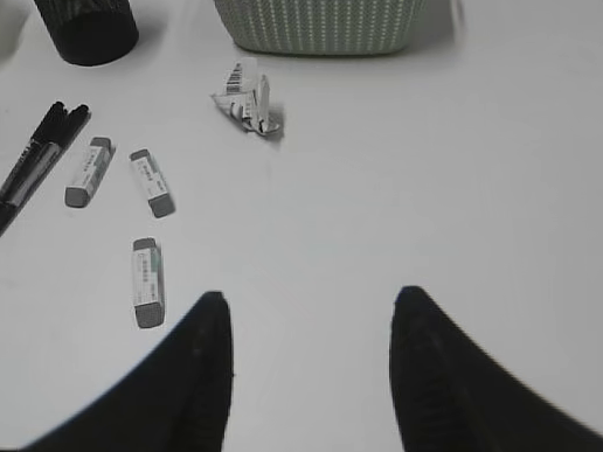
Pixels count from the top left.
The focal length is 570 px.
Give me the difference in range between the spot at pixel (27, 154) and the spot at pixel (515, 300), the first being farther. Measure in centimeters.
Answer:
8.6 cm.
The spot at pixel (439, 402): less than 20 cm from camera? Yes or no?
Answer:
Yes.
Give the depth of the spot at pixel (464, 127) relative to the camera. Measure in centimeters.
Answer:
44.5 cm.
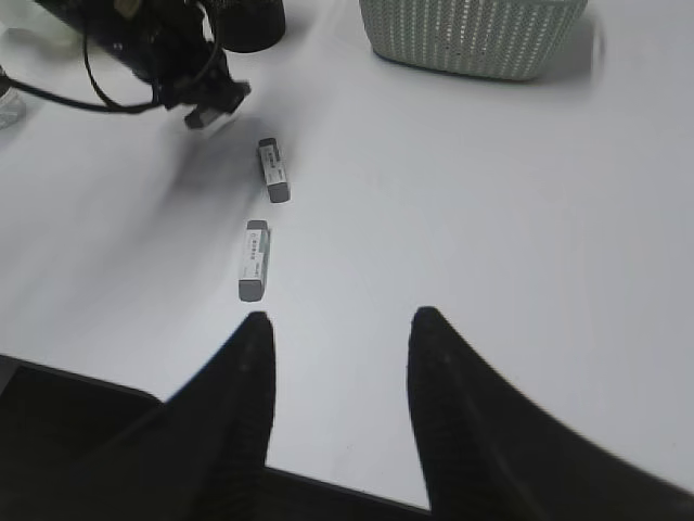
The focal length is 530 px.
The spot at pixel (257, 87): less than 110 cm from camera? Yes or no?
Answer:
Yes.
Give the depth of the spot at pixel (190, 183) relative to the camera. Measure in centimeters.
Answer:
42.3 cm.
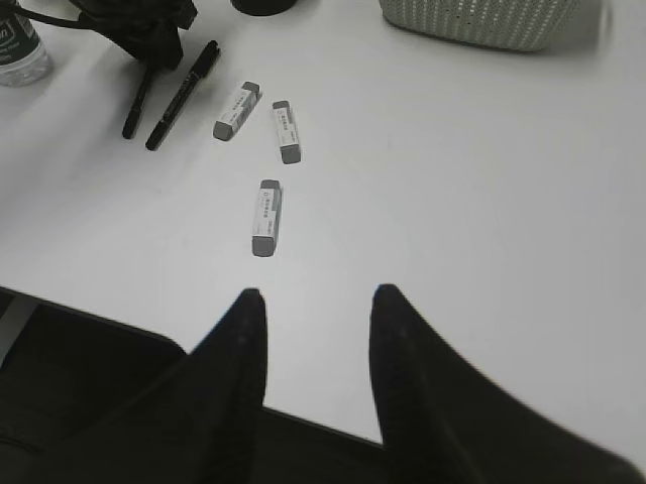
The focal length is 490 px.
The spot at pixel (107, 130): less than 20 cm from camera? Yes or no?
Answer:
No.
Give the depth of the spot at pixel (49, 394) relative to the camera. Measure in centimeters.
Answer:
106.2 cm.
